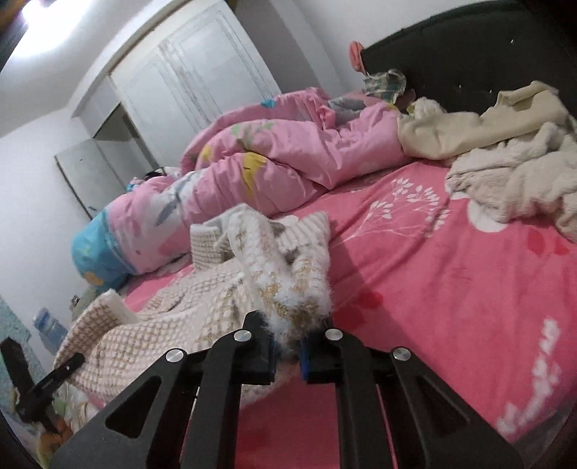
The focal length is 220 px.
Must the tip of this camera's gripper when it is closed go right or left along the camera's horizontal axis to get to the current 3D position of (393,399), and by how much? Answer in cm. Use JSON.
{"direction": "right", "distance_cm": 3.3}

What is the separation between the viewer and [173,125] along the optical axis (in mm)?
1993

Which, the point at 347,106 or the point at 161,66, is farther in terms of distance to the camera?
the point at 161,66

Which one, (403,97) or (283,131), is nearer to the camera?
(283,131)

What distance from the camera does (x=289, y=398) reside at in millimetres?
183

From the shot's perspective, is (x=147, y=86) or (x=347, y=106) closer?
(x=347, y=106)

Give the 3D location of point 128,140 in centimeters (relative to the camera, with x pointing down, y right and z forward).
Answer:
(-147.5, -235.6, 246.4)

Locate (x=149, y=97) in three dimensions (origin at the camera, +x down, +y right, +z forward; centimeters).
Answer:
(-158.7, -153.7, 176.0)

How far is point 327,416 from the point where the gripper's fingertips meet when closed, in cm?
13.3

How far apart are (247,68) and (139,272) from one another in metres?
2.02

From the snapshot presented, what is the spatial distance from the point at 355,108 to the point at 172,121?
2.15 m

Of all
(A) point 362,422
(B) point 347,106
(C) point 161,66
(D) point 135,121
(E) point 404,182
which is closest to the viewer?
(A) point 362,422

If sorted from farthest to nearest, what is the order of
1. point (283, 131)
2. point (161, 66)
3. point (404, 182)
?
1. point (161, 66)
2. point (283, 131)
3. point (404, 182)

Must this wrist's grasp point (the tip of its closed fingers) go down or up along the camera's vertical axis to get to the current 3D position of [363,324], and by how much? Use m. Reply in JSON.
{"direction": "down", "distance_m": 0.061}

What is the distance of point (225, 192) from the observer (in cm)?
55.1

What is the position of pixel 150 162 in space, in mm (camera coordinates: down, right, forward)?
(-1140, -2021, 2720)

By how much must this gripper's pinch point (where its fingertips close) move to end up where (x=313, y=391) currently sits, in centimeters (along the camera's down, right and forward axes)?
(11.4, 2.5, 5.1)

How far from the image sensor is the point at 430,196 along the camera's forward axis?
1.123 ft

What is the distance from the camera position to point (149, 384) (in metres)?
0.05

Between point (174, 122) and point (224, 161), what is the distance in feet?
6.78

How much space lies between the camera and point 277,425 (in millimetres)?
161

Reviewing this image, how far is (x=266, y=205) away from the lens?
55.8 cm

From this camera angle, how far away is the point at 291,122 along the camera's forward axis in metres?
0.53

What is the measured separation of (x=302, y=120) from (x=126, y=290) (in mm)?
945

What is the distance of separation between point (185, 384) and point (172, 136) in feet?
8.69

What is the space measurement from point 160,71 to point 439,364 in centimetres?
283.1

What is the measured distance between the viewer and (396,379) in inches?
2.10
